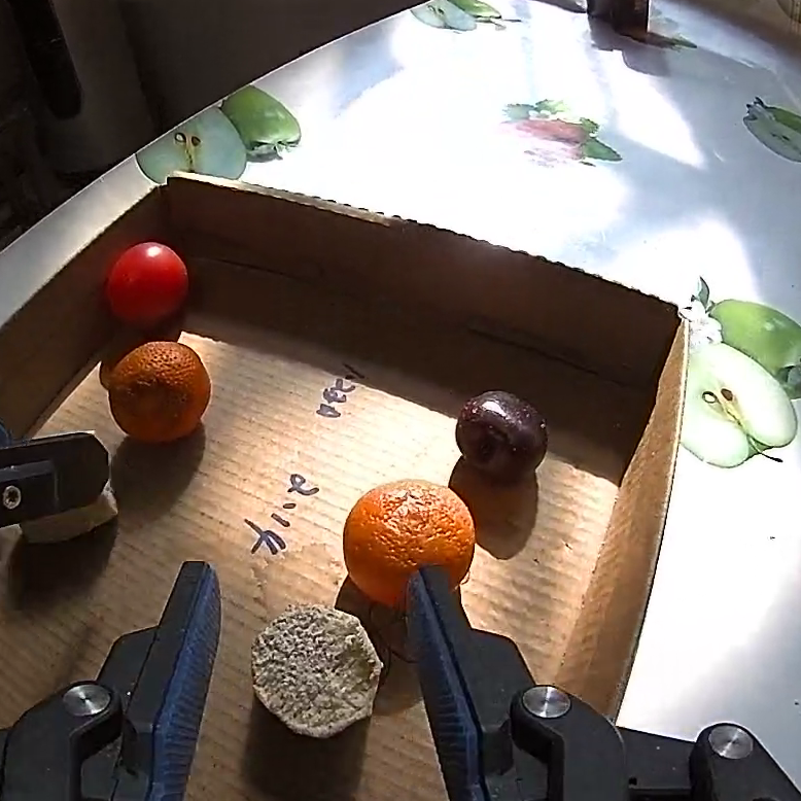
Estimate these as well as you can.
The vertical direction in the picture that takes the red tomato located at (146,282) to the shallow cardboard box located at (649,488) is down.
In this photo, the way the dark plum must go, left or right, to reach the red tomato located at (146,282) is left.
Relative to the dark plum, the shallow cardboard box located at (649,488) is on the right in the image.
In terms of distance from the viewer, the red tomato located at (146,282) is, compared with the shallow cardboard box located at (649,488), farther.
